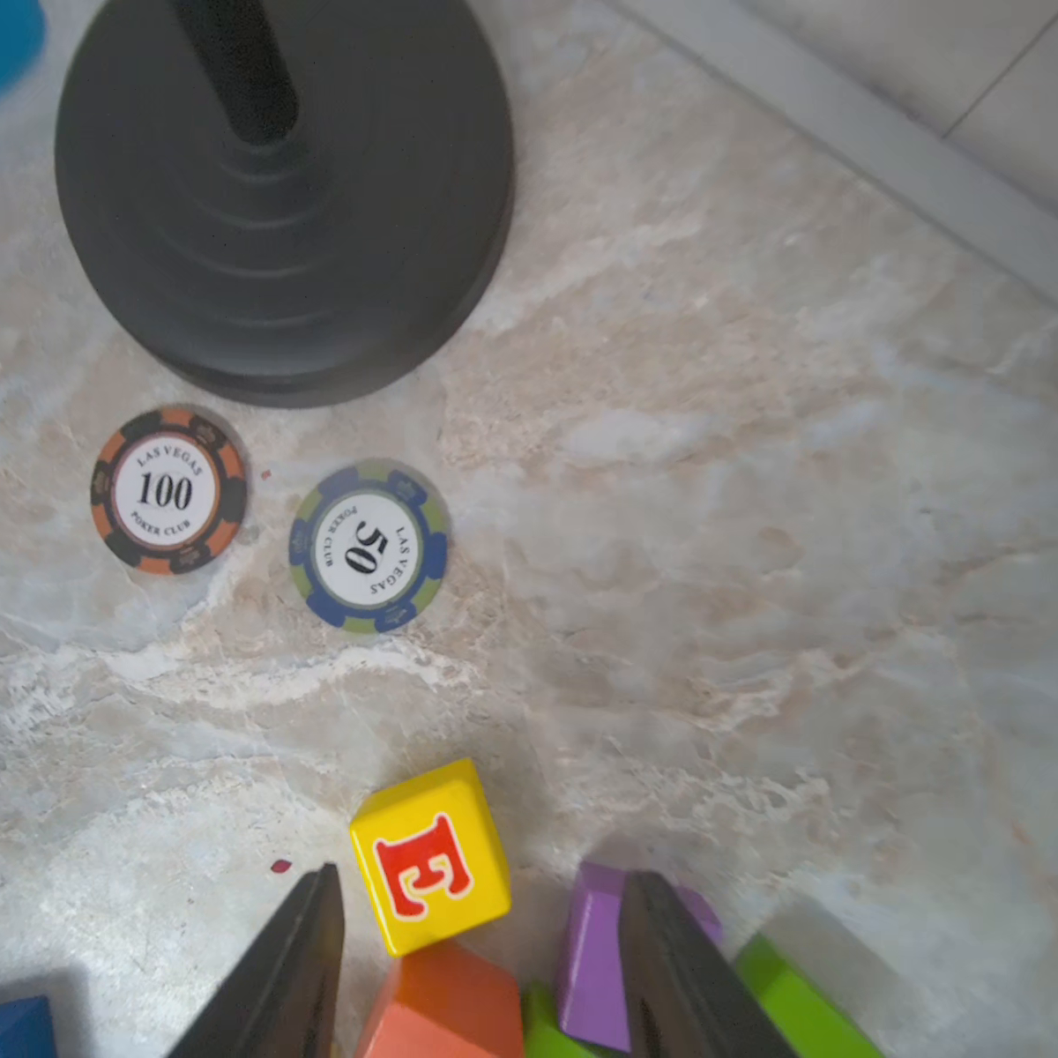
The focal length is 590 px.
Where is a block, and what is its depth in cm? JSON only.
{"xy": [424, 831], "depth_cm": 13.0}
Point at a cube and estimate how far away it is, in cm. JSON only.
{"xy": [588, 975], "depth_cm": 13.1}
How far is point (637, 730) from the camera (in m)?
0.151
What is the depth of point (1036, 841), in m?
0.145
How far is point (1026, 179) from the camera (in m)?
0.165
